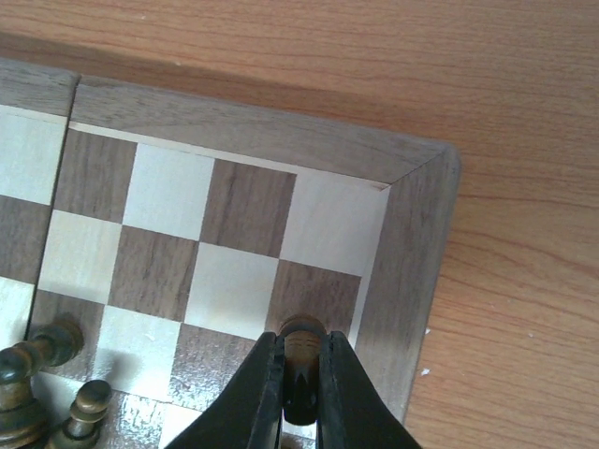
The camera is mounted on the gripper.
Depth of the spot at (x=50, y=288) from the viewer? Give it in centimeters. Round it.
Approximately 14 centimeters
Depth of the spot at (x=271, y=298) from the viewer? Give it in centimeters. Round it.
Approximately 13 centimeters
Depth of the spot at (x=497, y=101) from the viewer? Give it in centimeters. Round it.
Approximately 15 centimeters
